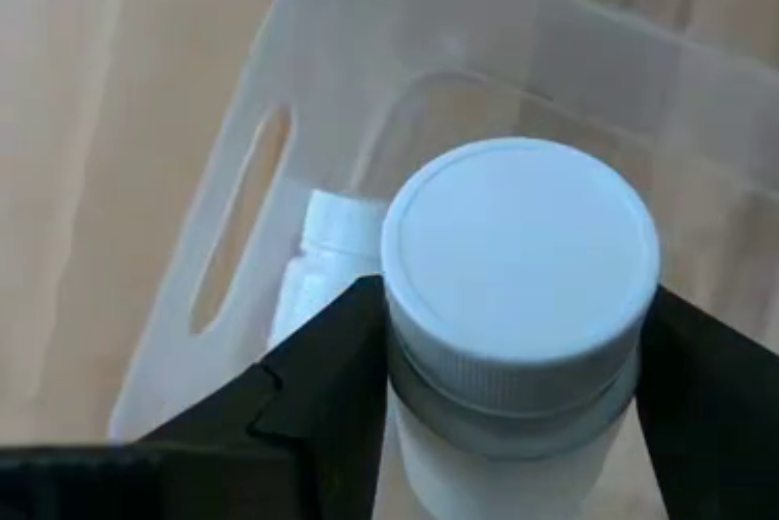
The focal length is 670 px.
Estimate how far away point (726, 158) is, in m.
0.202
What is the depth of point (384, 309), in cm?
9.4
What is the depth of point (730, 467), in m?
0.073
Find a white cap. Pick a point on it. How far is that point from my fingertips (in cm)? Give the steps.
Where the fingertips would meet: pixel (520, 319), depth ≈ 11.0 cm
White cap: pixel (521, 247), depth ≈ 8.4 cm
Ahead = object depth − fingertip depth = 8.4 − 11.0 = -2.6 cm
Right of the fingertips ≈ -0.2 cm
Down from the fingertips ≈ -1.3 cm
Straight-line distance = √(ahead² + right² + down²) = √((-2.6)² + (-0.2)² + (-1.3)²) = 2.9 cm
